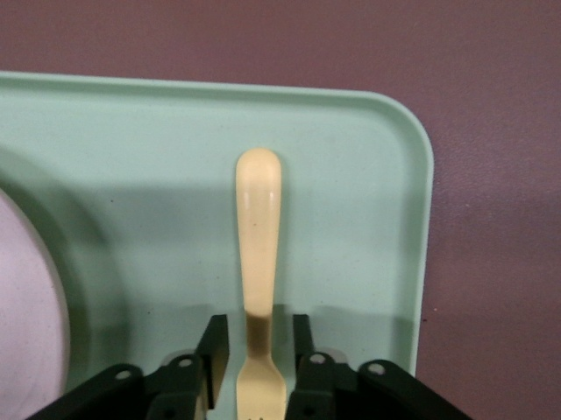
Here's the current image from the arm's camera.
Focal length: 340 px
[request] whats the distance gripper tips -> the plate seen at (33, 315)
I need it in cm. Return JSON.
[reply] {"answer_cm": 11.6}
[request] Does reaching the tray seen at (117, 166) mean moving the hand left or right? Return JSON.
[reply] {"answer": "left"}
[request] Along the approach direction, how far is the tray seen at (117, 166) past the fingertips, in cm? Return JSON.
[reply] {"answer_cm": 1.6}
